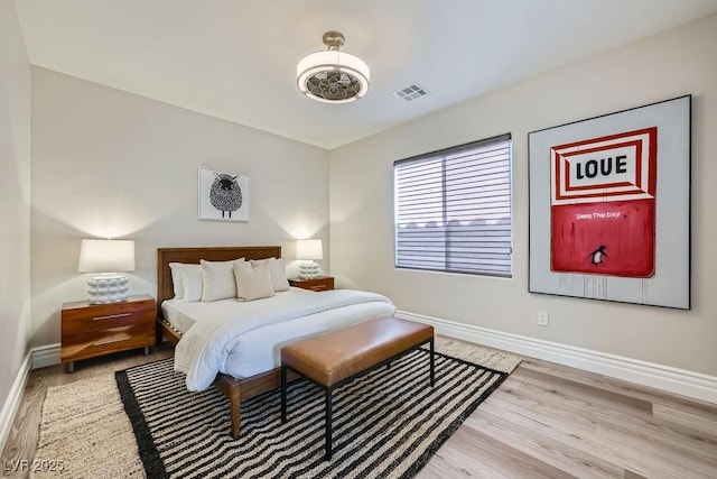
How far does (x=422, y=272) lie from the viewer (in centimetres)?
387

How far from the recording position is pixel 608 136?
249 centimetres

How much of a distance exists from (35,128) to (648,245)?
17.1ft

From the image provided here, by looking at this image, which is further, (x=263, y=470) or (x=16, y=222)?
(x=16, y=222)

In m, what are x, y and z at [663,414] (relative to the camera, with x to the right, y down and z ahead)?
(2.01, 1.15, 1.99)

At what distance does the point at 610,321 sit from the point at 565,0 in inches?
95.3

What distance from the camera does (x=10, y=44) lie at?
1996 millimetres

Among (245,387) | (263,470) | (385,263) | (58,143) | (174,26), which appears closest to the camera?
(263,470)

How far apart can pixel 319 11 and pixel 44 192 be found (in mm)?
2902

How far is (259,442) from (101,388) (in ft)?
5.06

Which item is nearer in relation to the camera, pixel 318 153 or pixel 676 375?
pixel 676 375

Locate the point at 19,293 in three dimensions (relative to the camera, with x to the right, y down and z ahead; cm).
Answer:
(-252, 40, 225)

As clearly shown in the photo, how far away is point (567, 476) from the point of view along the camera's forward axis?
4.90 ft

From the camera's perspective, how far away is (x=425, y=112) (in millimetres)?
3660

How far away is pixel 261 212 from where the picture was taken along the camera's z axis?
4.29m

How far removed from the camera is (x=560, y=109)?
2.75 meters

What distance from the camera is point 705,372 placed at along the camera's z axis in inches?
84.7

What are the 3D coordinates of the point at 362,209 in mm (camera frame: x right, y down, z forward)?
(59, -459, 4590)

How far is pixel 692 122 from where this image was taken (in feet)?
7.14

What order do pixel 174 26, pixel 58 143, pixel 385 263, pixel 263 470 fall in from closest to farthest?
pixel 263 470
pixel 174 26
pixel 58 143
pixel 385 263

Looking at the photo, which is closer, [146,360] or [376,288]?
[146,360]

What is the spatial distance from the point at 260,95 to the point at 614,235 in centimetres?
356

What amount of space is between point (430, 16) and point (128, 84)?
2.95 m
